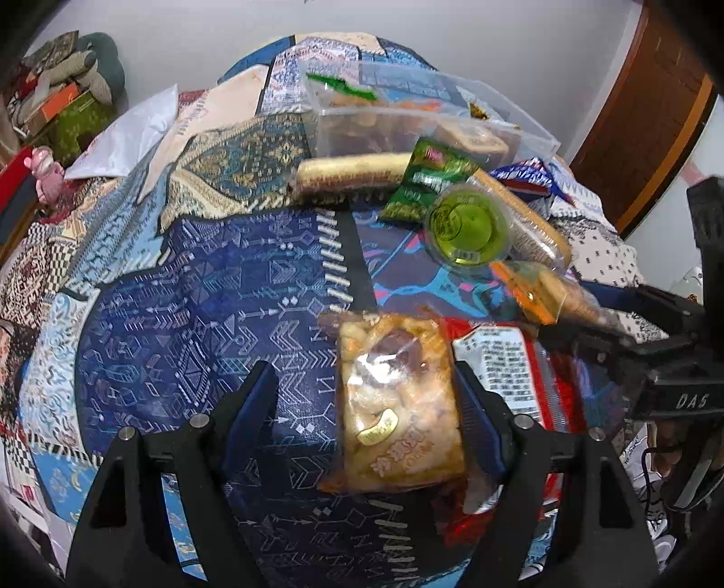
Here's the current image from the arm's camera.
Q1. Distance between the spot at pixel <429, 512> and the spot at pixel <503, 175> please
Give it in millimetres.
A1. approximately 261 millimeters

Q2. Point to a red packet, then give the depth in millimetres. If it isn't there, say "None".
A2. <506, 375>, 108 millimeters

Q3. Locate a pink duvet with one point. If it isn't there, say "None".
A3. None

